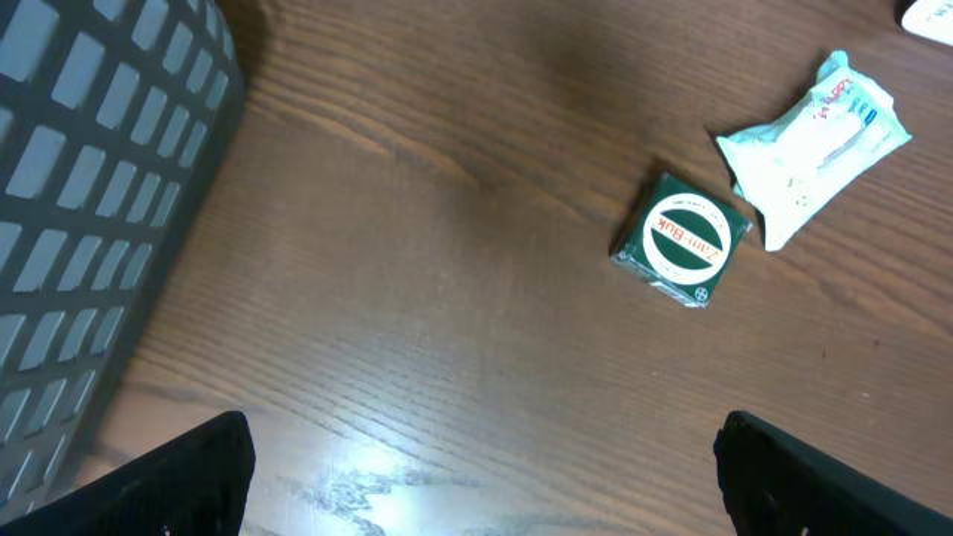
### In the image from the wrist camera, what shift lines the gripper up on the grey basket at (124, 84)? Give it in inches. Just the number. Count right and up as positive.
[-6, 2]

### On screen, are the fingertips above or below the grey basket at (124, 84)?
below

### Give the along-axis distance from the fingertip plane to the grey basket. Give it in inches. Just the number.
5

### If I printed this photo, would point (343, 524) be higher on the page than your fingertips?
no

